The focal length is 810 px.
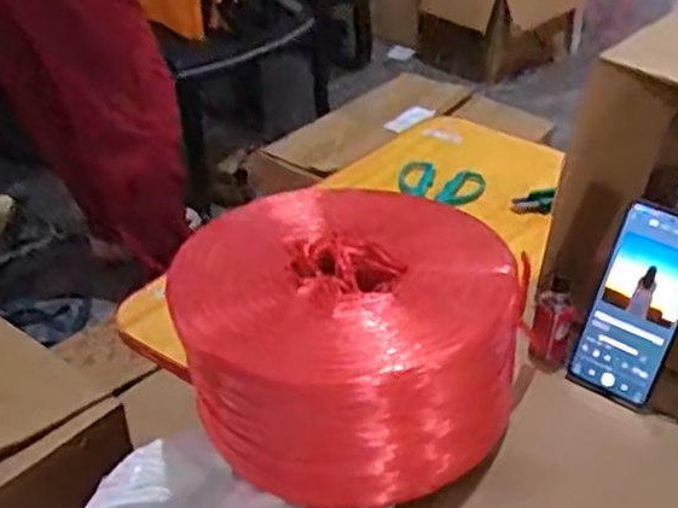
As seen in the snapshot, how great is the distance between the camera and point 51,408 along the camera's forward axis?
108.9 cm

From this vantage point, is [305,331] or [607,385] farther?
[607,385]

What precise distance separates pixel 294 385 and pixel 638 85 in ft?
1.244

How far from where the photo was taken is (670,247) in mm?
632

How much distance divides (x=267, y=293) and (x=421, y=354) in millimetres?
140

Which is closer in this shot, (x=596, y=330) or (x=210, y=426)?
(x=210, y=426)

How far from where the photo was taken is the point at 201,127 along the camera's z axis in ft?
6.758

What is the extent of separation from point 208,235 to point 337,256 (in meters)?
0.117

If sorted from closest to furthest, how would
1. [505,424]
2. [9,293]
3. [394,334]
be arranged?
[394,334], [505,424], [9,293]

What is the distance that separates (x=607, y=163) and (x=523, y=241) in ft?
0.692

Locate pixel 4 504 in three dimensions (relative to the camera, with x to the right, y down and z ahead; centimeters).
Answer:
(-33.0, 25.0, 80.0)

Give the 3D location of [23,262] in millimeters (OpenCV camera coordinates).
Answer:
(-757, 32, 2056)

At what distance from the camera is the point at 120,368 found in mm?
1193

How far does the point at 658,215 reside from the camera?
63.7 centimetres

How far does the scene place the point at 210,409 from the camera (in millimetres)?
598

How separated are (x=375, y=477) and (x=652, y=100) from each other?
1.304ft

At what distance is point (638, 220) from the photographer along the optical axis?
64.3cm

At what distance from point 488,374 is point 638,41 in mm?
283

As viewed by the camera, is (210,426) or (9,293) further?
(9,293)

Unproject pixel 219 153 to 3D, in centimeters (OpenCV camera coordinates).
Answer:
(-29.1, -23.6, 212.2)

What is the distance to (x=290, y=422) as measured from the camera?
1.880 feet

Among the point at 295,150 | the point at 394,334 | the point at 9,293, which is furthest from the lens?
the point at 9,293

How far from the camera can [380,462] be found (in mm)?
576
